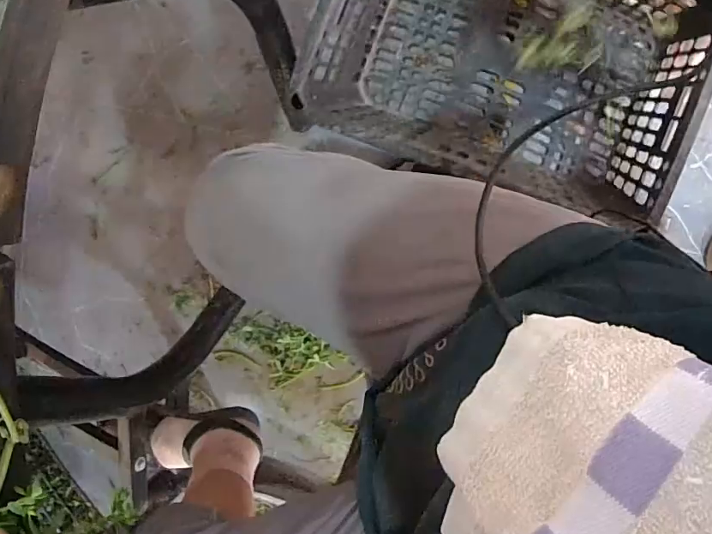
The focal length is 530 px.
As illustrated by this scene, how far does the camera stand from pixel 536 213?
381 millimetres

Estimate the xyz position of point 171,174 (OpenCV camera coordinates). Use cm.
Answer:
(-39.3, -18.4, 105.0)

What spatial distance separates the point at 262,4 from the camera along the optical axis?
0.62 metres

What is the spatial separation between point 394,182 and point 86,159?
986 mm

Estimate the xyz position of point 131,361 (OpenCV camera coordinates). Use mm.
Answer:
(-528, 218, 1134)

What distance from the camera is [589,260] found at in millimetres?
322

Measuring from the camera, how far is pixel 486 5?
790 millimetres

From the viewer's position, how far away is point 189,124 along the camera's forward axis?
1022 millimetres

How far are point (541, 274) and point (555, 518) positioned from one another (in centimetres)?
20.0

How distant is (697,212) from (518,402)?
34.84 inches

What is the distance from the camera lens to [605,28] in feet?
2.46

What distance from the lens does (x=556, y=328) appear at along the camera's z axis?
184 millimetres

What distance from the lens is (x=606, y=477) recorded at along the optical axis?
0.451ft

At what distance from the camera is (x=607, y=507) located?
0.13m

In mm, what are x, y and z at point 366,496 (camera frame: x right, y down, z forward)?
(1, 167, 362)
